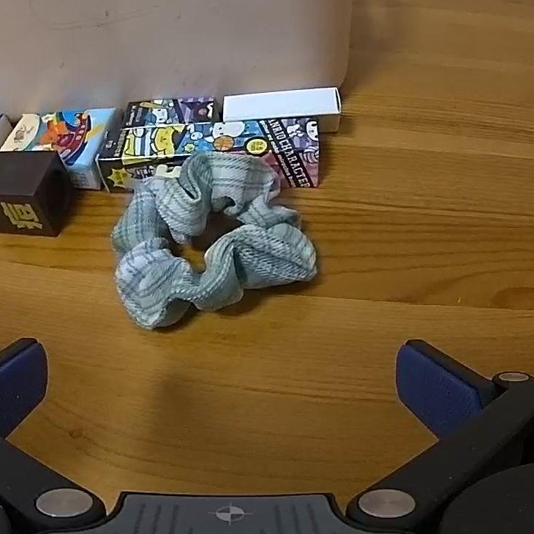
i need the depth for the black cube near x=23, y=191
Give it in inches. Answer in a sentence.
The black cube near x=23, y=191 has a depth from the camera of 10.0 in.
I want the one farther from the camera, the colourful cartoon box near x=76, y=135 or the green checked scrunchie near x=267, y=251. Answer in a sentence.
Of the colourful cartoon box near x=76, y=135 and the green checked scrunchie near x=267, y=251, the one with the larger depth is the colourful cartoon box.
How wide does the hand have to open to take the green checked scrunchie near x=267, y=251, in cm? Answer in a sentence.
Measured across, the green checked scrunchie near x=267, y=251 comes to 7.5 cm.
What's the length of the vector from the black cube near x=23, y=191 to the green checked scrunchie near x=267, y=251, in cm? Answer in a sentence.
In the real scene, the black cube near x=23, y=191 and the green checked scrunchie near x=267, y=251 are separated by 12.5 cm, point to point.
